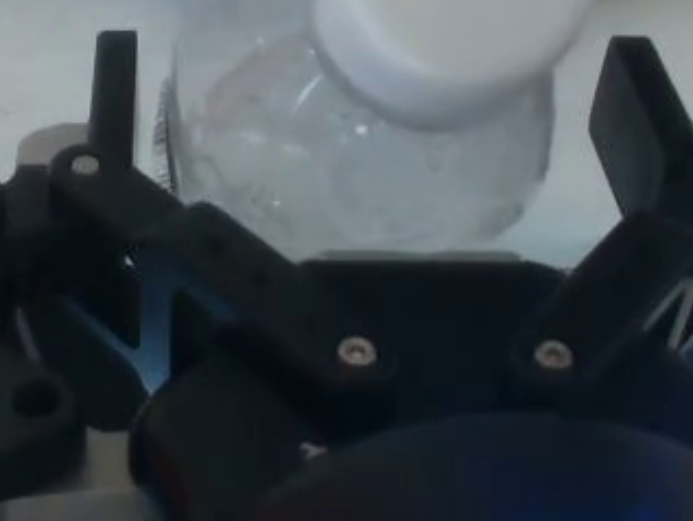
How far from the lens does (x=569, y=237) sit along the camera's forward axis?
0.620 metres

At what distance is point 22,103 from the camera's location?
1.175 ft

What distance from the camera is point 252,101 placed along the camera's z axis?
19.1cm

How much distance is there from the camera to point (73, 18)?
0.280m

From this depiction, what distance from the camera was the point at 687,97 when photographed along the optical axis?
354 mm

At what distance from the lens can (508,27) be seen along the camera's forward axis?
0.524 feet
